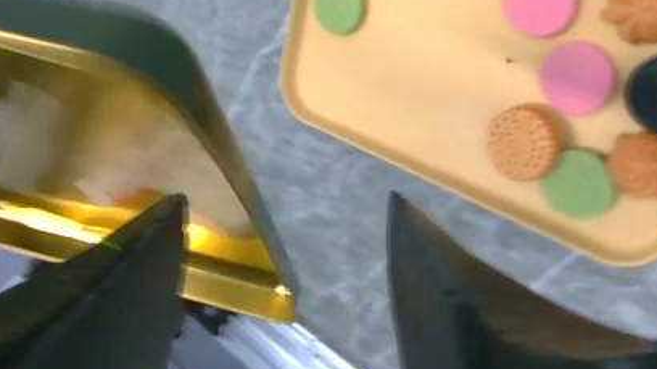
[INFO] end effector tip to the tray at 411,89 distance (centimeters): 33
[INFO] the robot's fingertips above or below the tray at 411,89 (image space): below
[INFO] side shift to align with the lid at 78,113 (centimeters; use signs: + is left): 6
